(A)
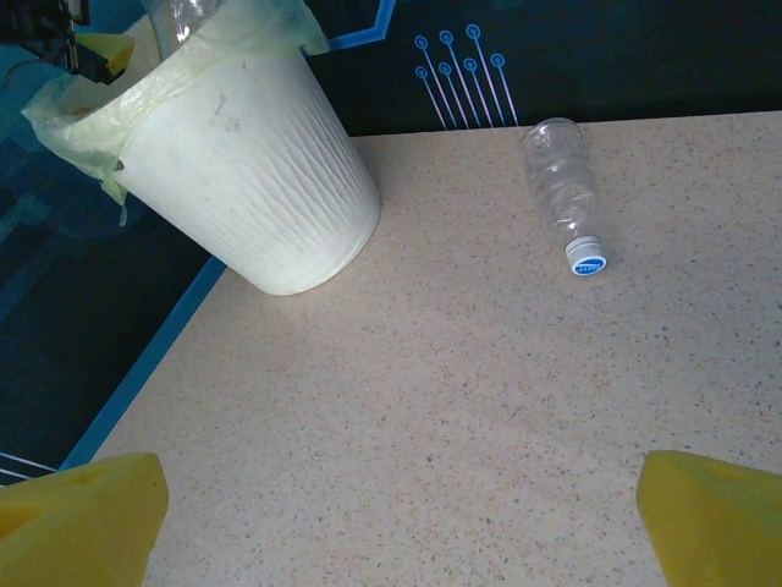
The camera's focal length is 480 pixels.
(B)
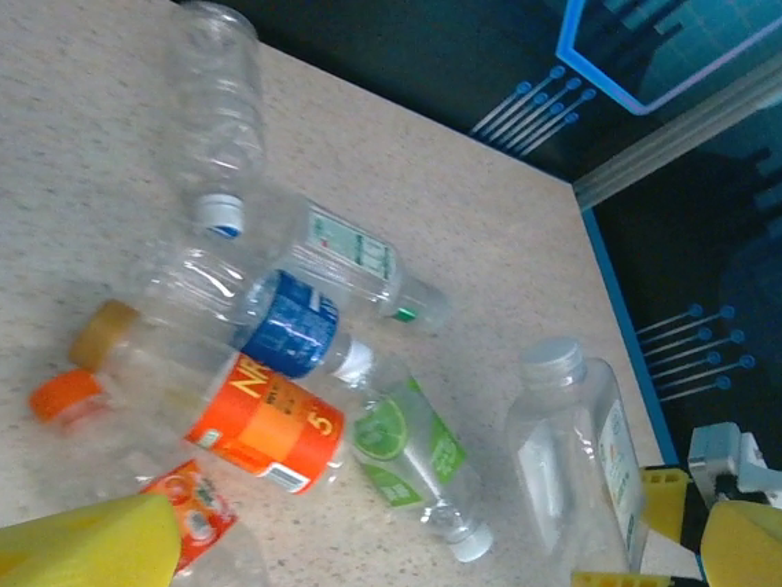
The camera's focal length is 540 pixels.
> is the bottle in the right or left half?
Right
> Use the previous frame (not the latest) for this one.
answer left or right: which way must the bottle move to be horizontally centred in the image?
Left
